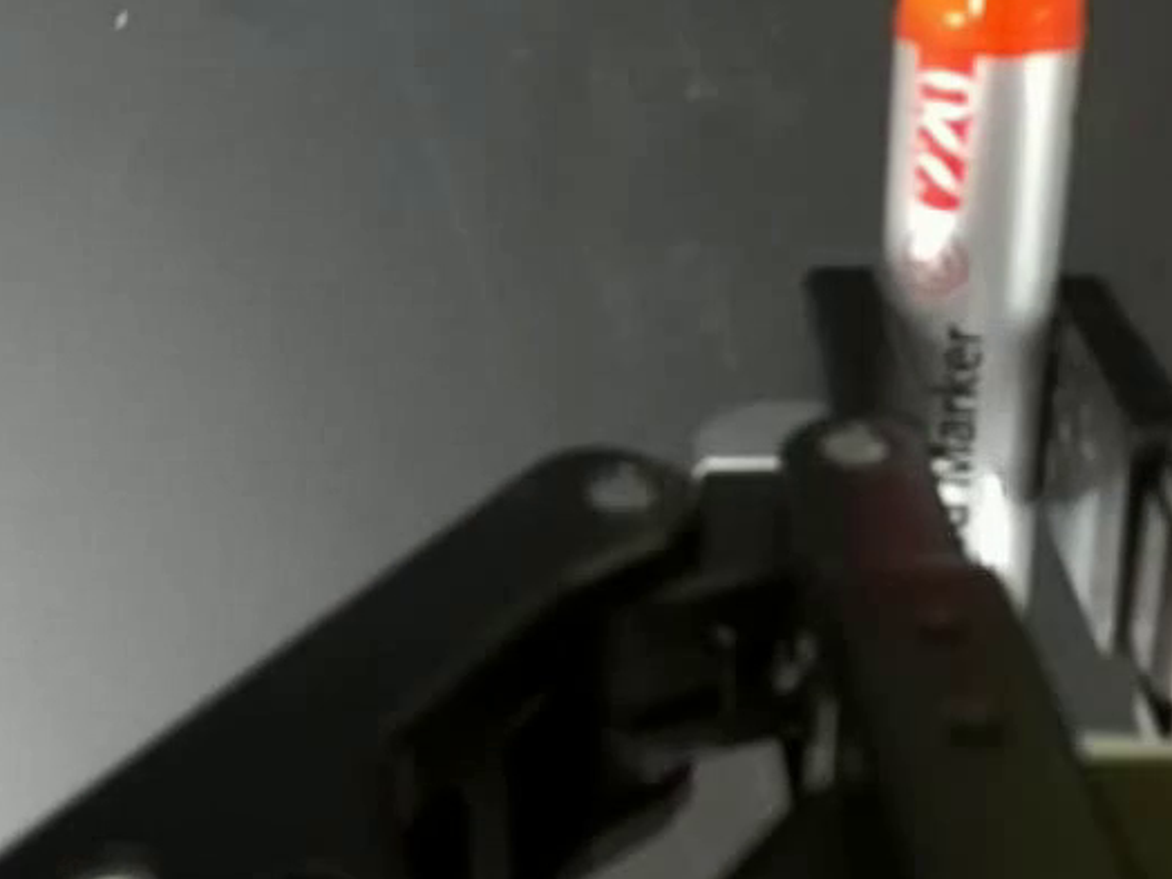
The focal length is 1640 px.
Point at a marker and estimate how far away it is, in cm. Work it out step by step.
Position in the image: (987, 16)
Edge pixels: (886, 242), (1057, 258)
Apparent span = √((1057 − 886)² + (258 − 242)²) = 172 px
True span ≈ 1.6 cm
Distance = focal length × true span ÷ apparent span = 1640 × 1.6 ÷ 172 = 15.3 cm
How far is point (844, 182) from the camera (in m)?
0.264
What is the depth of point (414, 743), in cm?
9.4
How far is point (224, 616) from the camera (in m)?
0.268
